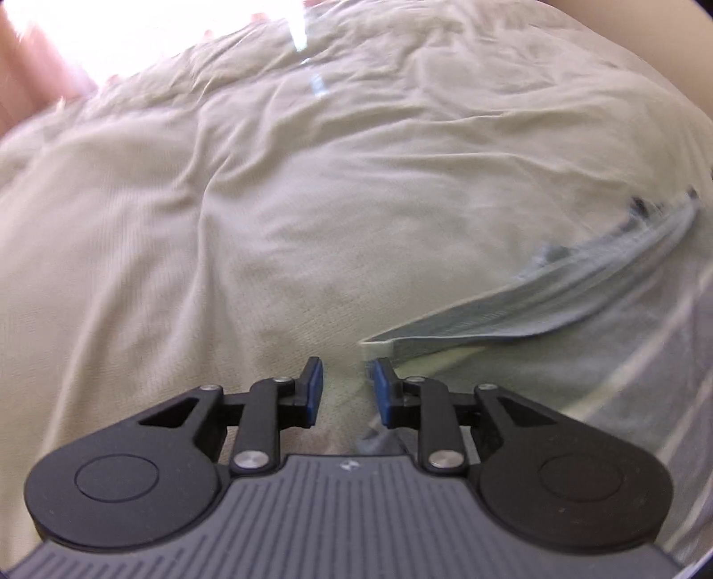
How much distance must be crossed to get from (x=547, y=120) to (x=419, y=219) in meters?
0.238

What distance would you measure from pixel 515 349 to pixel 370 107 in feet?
0.980

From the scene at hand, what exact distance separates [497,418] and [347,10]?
2.754 feet

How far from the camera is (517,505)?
40mm

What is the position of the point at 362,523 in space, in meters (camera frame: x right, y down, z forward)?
(0.002, 0.037, 0.041)

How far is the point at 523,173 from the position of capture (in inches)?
10.76

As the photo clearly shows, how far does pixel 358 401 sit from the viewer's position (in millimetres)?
174

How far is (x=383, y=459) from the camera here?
2.30 inches

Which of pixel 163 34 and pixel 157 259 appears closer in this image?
pixel 157 259

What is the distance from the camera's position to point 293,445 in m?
0.162

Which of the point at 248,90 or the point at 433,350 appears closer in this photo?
the point at 433,350

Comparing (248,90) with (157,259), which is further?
(248,90)

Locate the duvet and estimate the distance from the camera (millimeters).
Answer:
(267, 223), 243 millimeters

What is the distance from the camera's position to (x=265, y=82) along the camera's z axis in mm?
424

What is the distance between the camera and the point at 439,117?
0.331 meters

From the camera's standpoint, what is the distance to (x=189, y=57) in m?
0.543

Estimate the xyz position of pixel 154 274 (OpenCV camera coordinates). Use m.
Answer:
(-0.131, -0.006, 0.197)

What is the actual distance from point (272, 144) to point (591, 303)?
0.320m

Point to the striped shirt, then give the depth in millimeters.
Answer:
[579, 356], 179 millimeters
